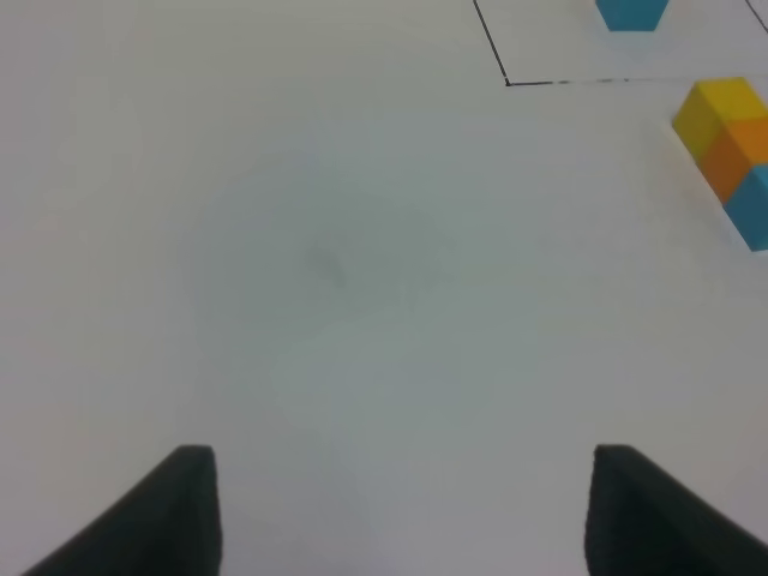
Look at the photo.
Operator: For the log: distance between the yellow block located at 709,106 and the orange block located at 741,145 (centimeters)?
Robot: 3.7
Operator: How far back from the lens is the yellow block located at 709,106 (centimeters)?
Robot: 47.7
